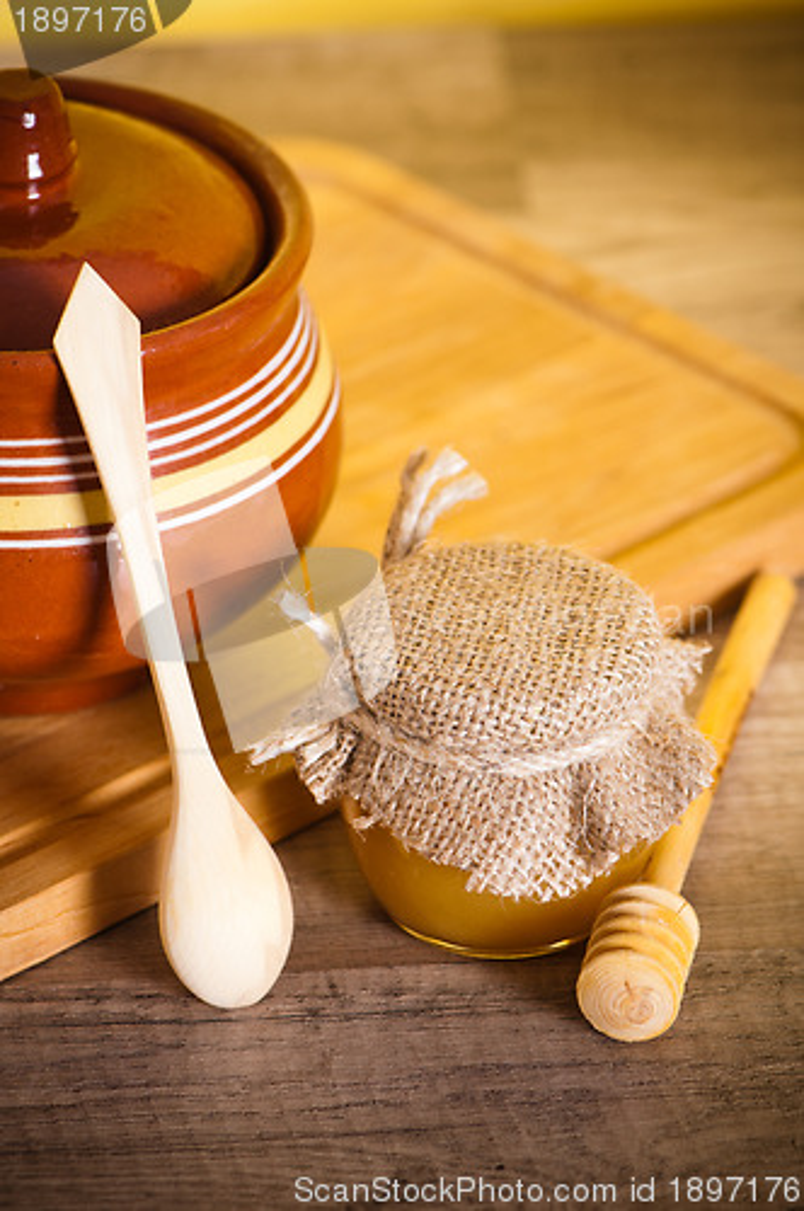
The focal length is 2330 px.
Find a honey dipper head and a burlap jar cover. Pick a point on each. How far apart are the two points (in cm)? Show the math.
Honey dipper head: at (638, 962), depth ≈ 55.2 cm
Burlap jar cover: at (509, 708), depth ≈ 55.0 cm
Offset across the image ≈ 6.8 cm
Depth offset = 55.2 - 55.0 = 0.2 cm
Total distance = sqrt(offset across the image^2 + depth offset^2) = sqrt(6.8^2 + 0.2^2) = 6.8 cm
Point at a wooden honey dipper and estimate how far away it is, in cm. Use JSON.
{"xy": [655, 907], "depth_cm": 56.4}
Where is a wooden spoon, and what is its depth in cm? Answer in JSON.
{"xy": [207, 817], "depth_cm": 57.1}
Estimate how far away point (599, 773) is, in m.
0.560
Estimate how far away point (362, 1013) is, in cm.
58.6
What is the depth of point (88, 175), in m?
0.605
